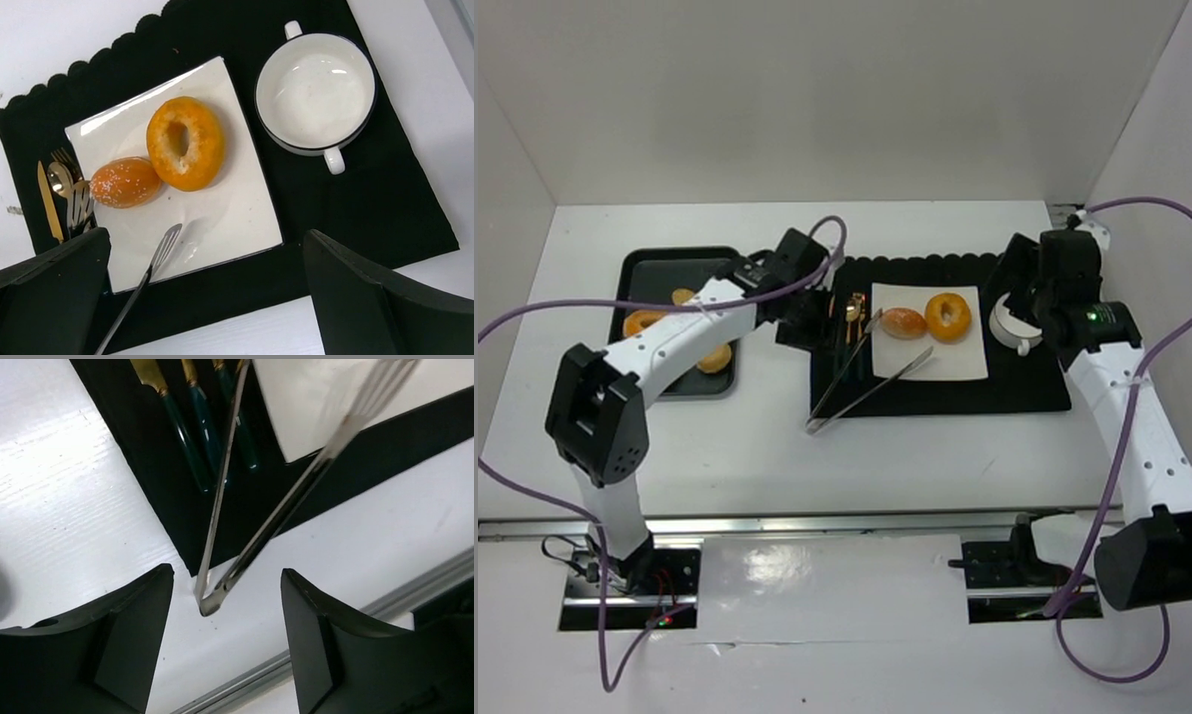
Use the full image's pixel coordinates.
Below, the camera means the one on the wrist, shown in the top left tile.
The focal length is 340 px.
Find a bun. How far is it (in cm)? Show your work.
Location: (126, 182)
Edges: (92, 191), (157, 175)
Apparent size = sqrt((157 - 92)**2 + (191 - 175)**2) = 67 px
Physical size ~ 7.3 cm
Depth = focal length * physical size / apparent size = 340 * 7.3 / 67 = 37.0 cm
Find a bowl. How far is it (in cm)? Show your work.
Location: (317, 90)
Edges: (315, 33), (315, 155)
Apparent size = 155 - 33 = 122 px
Physical size ~ 11.0 cm
Depth = focal length * physical size / apparent size = 340 * 11.0 / 122 = 30.7 cm
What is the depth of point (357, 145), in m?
0.332
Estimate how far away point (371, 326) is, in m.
0.081
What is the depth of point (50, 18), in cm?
46.1
